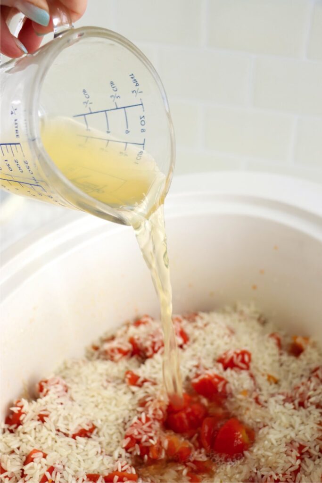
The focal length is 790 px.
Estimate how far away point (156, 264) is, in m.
0.418
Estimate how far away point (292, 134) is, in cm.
61.2
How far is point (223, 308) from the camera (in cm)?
52.1
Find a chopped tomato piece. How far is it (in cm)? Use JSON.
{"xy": [233, 438], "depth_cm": 41.7}
